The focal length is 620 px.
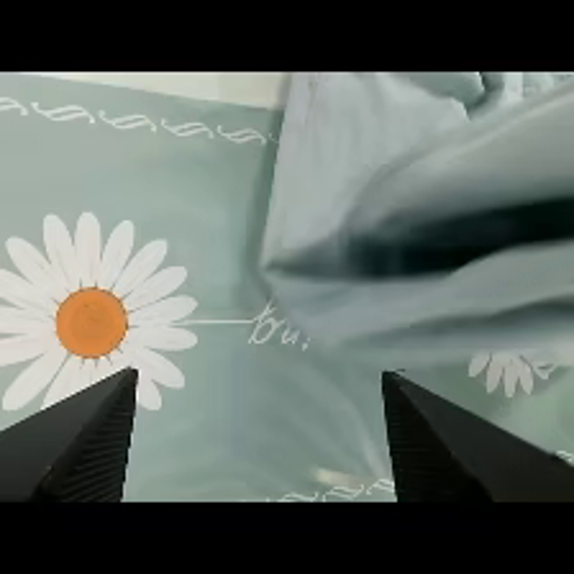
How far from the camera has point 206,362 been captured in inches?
14.09

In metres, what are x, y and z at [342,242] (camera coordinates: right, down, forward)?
(0.049, -0.036, 0.402)

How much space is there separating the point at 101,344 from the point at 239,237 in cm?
10.3

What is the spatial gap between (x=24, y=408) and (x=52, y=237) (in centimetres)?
9.0

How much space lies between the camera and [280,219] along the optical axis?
384 millimetres

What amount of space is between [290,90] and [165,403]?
209 millimetres

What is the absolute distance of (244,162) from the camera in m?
0.375

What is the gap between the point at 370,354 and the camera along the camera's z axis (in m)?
0.408

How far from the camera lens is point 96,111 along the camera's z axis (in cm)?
33.7

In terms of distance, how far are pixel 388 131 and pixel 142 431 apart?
25.5 centimetres

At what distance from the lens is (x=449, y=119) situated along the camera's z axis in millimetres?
446

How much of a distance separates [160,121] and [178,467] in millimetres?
198

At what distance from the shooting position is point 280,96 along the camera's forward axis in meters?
0.388

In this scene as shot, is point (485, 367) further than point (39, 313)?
Yes

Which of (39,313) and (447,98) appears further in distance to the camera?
(447,98)

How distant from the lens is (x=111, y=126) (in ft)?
1.117

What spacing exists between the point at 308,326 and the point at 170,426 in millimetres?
106

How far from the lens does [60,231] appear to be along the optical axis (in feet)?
1.069

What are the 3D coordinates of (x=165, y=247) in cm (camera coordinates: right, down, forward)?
(-5.8, -2.8, 35.1)

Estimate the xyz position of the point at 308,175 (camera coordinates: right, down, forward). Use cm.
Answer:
(2.6, -7.8, 39.4)

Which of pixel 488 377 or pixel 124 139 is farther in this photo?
pixel 488 377
